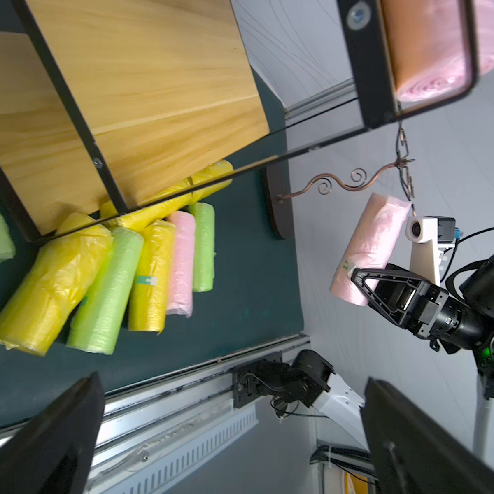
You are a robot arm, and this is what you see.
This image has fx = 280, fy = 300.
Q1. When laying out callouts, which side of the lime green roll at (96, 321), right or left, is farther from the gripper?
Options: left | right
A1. left

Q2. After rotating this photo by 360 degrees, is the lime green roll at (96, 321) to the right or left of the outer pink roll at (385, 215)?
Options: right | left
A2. left

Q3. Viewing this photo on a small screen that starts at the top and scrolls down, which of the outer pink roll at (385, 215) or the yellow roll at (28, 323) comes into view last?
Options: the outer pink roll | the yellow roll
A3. the yellow roll

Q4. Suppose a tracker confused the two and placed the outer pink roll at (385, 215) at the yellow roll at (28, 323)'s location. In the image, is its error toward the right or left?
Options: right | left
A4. left

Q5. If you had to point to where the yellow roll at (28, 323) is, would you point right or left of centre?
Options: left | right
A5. left

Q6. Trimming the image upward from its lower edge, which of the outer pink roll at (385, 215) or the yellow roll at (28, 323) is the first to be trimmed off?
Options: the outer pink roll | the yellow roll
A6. the yellow roll

